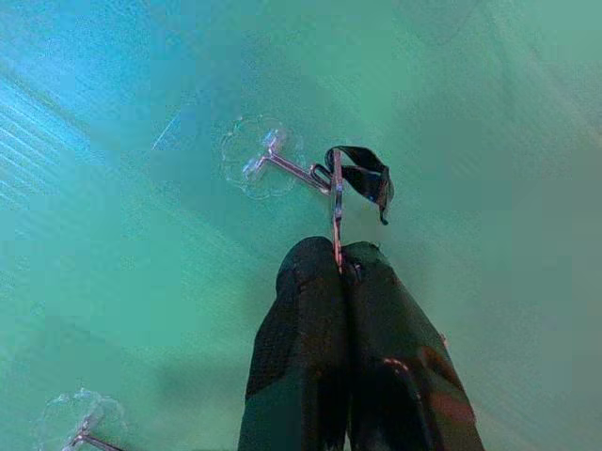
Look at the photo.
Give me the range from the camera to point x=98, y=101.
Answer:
Approximately 10.4 cm.
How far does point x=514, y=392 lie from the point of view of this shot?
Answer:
I'd say 15.2 cm.
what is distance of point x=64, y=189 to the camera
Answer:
Point x=64, y=189 sits about 10.5 cm away.
